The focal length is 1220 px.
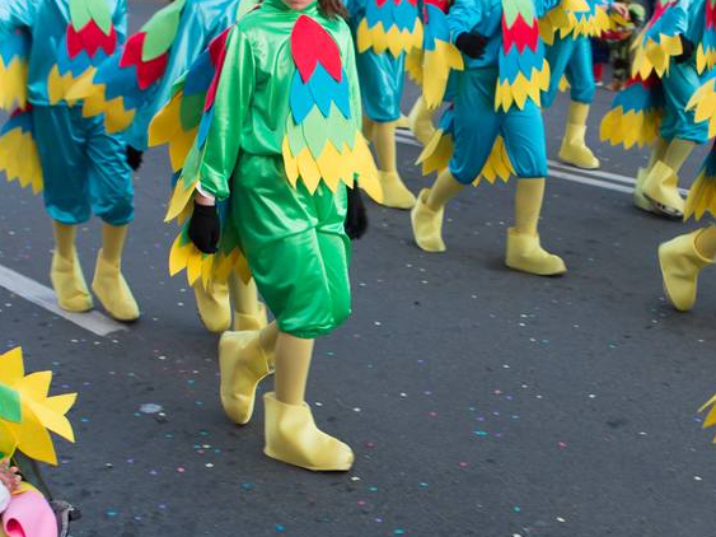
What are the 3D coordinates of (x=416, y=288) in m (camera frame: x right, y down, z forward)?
(0.32, 0.11, 6.59)

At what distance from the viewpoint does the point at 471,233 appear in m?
7.70

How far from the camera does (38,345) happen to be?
224 inches

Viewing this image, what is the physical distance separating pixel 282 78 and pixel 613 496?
1.86m

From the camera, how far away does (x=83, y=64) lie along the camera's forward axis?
18.1ft

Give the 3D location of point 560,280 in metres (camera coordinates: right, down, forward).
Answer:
(1.14, 0.07, 6.78)

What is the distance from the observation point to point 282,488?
4.36 metres

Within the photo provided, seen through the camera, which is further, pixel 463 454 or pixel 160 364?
pixel 160 364

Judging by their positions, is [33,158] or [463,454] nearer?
[463,454]

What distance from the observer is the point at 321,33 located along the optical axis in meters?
4.18

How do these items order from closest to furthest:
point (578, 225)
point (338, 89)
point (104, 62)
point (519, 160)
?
point (338, 89)
point (104, 62)
point (519, 160)
point (578, 225)

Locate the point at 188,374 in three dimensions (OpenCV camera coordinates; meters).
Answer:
(-0.73, 0.46, 5.39)

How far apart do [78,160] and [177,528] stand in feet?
7.36

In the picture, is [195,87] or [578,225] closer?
[195,87]

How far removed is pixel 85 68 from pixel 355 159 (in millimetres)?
1775

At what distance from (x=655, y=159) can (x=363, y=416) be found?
4277mm

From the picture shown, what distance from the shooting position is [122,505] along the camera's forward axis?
4.23m

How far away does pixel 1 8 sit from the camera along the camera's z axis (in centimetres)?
539

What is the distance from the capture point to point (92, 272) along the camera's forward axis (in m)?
6.73

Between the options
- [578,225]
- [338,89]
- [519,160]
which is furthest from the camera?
[578,225]

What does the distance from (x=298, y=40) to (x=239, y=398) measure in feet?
4.89

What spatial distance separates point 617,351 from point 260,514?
2221 mm

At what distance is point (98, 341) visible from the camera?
18.8 ft
